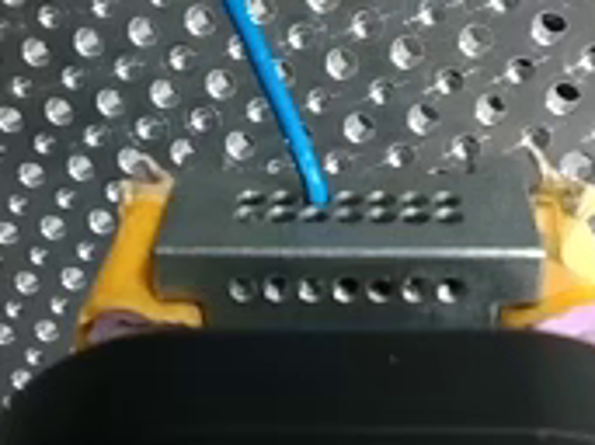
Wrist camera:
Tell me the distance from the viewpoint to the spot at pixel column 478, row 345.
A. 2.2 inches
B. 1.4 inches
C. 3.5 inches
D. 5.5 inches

C

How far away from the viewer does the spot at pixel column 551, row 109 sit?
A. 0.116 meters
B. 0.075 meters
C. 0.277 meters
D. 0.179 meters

C

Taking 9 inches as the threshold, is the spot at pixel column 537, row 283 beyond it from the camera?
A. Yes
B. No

B

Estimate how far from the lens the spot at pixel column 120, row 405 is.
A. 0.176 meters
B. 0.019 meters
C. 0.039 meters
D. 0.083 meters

D

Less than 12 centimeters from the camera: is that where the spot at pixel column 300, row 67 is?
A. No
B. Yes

A

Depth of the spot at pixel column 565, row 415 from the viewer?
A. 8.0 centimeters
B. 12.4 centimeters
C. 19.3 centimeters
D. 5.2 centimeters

A

